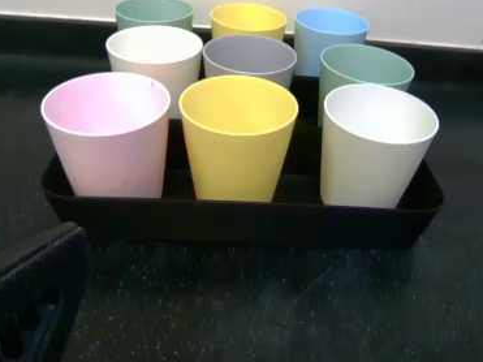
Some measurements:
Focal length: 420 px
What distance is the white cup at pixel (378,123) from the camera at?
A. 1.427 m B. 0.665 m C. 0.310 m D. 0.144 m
C
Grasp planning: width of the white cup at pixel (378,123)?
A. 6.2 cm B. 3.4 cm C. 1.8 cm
A
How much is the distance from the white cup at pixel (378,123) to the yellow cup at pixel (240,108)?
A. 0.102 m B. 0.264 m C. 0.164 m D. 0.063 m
A
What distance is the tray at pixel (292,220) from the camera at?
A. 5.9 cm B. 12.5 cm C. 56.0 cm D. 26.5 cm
D
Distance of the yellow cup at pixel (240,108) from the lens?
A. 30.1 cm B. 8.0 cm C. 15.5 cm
A
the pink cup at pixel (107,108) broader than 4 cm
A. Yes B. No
A
